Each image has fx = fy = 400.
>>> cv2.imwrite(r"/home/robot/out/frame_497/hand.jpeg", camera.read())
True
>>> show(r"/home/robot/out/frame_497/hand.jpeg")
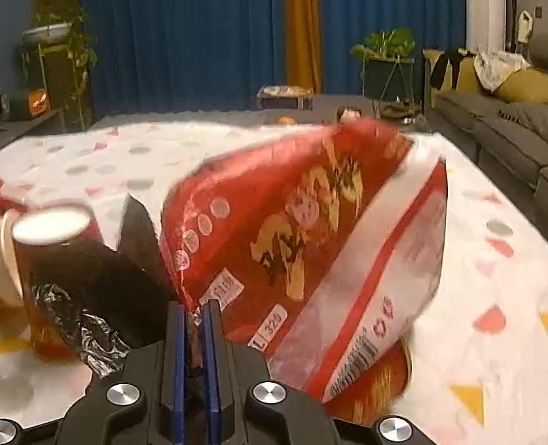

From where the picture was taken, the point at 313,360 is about 0.14 m away.
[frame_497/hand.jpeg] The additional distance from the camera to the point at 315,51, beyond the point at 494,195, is 2.56 m.
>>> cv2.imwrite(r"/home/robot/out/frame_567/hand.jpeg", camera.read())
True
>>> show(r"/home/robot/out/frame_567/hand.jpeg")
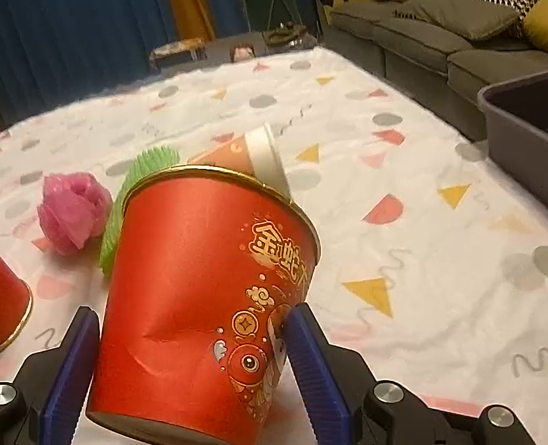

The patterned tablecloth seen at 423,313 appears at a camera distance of 0.21 m.
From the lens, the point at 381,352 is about 0.19 m away.
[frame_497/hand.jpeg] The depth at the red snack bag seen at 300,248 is 0.14 m.
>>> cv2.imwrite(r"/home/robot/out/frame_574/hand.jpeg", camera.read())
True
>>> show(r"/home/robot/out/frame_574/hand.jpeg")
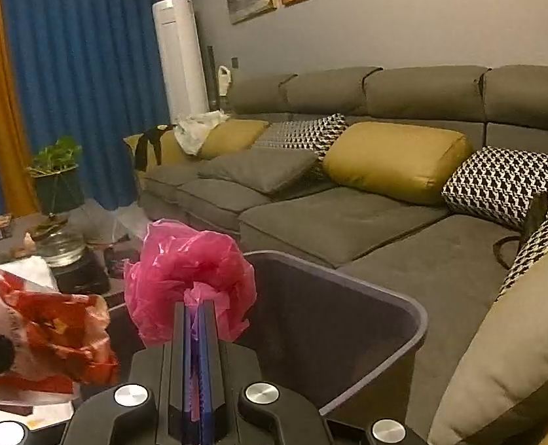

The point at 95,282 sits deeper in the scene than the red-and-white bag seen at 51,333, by 0.81 m.
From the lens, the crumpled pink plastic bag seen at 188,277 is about 0.16 m away.
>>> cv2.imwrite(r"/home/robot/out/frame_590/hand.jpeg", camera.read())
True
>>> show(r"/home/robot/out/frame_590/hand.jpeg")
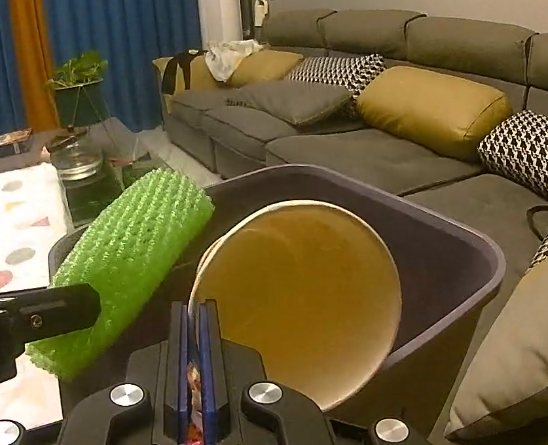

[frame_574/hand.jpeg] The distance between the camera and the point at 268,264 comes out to 0.40 m.
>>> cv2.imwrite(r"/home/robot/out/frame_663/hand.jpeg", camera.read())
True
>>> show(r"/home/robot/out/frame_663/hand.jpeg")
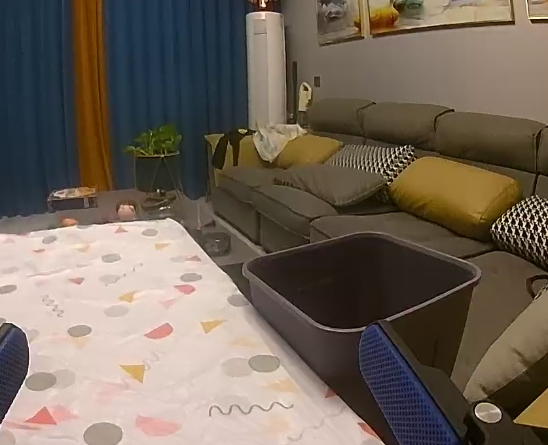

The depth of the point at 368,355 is 0.11 m.
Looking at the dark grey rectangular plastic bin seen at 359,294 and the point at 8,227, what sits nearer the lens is the dark grey rectangular plastic bin seen at 359,294.
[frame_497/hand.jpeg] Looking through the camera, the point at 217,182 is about 0.14 m away.
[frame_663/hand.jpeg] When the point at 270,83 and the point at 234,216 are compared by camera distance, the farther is the point at 270,83.
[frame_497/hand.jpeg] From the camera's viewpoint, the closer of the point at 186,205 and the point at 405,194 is the point at 186,205.
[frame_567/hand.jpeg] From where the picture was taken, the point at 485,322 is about 0.19 m away.
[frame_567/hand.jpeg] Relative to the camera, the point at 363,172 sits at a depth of 0.32 m.
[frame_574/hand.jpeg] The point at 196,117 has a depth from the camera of 2.72 m.
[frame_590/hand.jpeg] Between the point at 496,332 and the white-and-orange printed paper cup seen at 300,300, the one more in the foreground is the white-and-orange printed paper cup seen at 300,300.
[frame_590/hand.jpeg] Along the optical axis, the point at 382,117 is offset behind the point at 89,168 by 0.67 m.
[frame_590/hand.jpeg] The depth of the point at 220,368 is 0.09 m.
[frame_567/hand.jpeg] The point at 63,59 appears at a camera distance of 2.69 m.
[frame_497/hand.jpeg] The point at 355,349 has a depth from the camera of 0.15 m.
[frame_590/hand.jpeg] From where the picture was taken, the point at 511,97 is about 1.34 m away.
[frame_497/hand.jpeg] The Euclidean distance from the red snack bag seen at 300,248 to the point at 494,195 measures 0.40 m.
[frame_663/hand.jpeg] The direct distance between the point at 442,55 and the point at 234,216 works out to 1.69 m.
